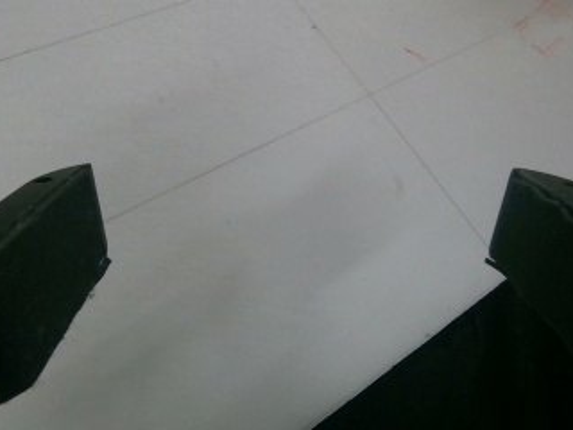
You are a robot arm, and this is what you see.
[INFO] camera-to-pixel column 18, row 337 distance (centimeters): 6.1
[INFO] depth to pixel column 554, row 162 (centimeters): 20.6
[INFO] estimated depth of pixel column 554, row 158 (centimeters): 20.7
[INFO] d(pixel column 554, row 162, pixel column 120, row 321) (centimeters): 22.2
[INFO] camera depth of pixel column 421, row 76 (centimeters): 21.1
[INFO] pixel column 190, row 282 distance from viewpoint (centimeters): 15.1
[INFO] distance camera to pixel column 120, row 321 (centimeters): 14.1
